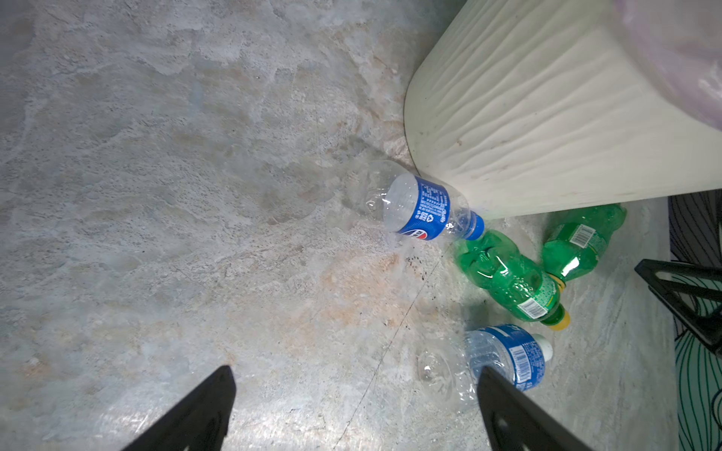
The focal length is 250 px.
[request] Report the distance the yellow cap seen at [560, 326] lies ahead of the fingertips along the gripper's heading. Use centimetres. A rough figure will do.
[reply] About 17cm
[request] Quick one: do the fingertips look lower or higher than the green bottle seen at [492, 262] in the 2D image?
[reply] Lower
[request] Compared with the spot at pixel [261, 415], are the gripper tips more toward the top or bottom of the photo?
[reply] Top
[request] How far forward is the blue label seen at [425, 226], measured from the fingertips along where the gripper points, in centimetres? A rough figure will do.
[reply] About 16cm
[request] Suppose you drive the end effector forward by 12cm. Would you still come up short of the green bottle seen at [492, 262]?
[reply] Yes
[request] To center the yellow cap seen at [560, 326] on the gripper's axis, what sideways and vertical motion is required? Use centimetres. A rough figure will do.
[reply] Right by 26cm, then down by 15cm
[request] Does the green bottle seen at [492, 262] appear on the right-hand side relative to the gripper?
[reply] Yes
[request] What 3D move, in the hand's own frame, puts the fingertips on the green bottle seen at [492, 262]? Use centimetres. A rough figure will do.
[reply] Right by 15cm, then down by 6cm, then forward by 16cm
